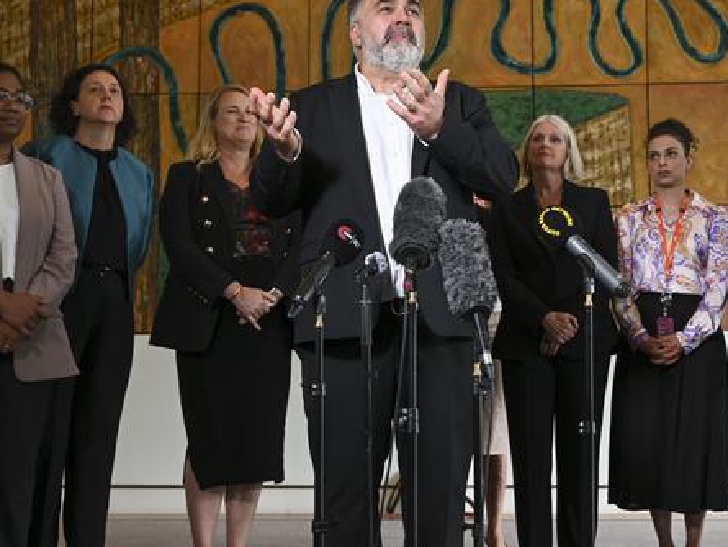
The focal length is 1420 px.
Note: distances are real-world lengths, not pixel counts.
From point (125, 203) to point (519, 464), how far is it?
170cm

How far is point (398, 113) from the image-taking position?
3148mm

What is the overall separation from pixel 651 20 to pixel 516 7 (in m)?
0.79

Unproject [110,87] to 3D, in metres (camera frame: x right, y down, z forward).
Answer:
(-0.87, -0.63, 4.84)

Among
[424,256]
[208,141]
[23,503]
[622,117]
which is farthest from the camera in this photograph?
[622,117]

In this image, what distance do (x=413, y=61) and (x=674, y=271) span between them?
2.12 m

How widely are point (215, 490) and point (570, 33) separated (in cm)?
424

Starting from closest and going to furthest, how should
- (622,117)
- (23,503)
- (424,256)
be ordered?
(424,256)
(23,503)
(622,117)

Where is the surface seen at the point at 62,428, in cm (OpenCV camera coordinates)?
(-96, 49, 455)

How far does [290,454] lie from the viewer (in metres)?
8.21

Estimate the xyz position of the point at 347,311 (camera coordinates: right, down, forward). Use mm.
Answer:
(-40, 93, 3435)

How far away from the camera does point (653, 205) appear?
5.40 metres

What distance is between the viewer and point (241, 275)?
5.02m

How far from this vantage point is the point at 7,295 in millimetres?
4106

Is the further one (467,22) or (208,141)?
(467,22)

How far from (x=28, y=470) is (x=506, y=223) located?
207cm

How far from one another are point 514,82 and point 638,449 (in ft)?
11.5

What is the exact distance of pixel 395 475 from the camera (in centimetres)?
809

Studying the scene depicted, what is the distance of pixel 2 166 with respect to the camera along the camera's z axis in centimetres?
437

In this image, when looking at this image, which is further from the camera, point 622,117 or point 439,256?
point 622,117

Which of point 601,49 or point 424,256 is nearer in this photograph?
point 424,256

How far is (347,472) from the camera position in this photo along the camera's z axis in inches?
137

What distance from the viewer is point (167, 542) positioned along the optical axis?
6747 millimetres
